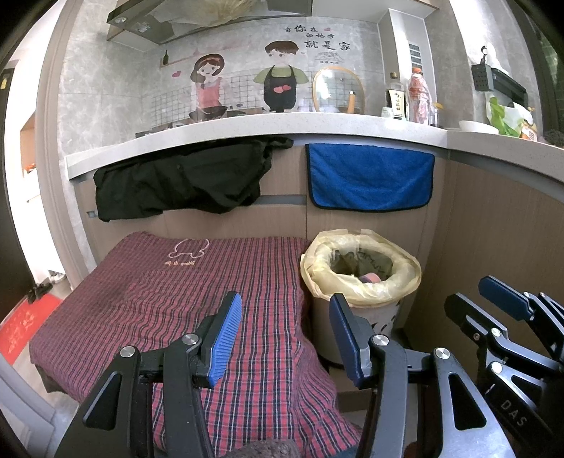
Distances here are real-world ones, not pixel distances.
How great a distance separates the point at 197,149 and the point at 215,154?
0.061 meters

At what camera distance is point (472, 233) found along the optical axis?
1.283 feet

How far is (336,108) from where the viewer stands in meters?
0.900

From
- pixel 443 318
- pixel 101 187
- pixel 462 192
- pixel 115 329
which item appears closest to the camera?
pixel 115 329

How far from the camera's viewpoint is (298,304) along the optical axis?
1.269 feet

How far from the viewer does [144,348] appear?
263 mm

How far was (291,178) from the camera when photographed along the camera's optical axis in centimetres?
55.3

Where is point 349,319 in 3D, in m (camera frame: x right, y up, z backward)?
(0.029, -0.039, -0.086)

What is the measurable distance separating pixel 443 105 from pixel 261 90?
874 millimetres

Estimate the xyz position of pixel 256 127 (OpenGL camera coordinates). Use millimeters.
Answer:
(-62, 244, -487)

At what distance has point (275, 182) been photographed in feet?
1.840

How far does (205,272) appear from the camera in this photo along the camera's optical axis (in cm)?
46.7

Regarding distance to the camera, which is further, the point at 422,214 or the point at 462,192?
the point at 422,214

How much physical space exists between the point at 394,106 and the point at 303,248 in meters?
0.673

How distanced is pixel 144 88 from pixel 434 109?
4.943 ft

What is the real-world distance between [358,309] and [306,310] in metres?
0.127

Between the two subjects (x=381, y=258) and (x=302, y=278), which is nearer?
(x=302, y=278)

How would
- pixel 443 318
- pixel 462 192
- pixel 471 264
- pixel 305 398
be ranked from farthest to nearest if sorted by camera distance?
pixel 443 318 → pixel 462 192 → pixel 471 264 → pixel 305 398

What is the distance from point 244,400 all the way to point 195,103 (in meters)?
1.257

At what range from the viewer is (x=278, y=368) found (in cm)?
25.0

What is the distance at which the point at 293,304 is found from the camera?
1.220 ft

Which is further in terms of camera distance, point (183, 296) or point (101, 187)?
point (101, 187)

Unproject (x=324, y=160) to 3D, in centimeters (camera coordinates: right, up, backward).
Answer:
(10.4, 17.0, -51.8)
